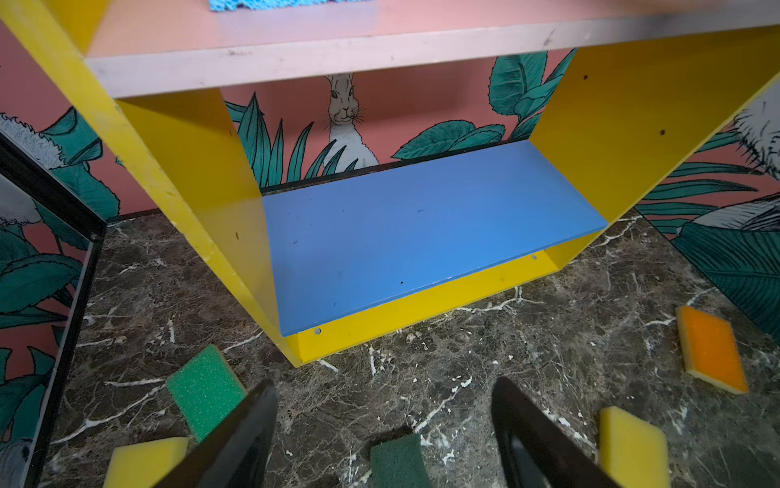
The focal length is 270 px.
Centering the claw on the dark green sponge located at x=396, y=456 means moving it 21 mm to the right and 301 mm down.
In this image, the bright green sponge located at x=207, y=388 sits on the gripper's left.
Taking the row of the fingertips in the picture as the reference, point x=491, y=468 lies below it.
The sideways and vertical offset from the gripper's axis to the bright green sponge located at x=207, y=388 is 238 mm to the left and 258 mm down.
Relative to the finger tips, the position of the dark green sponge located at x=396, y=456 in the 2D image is lower.
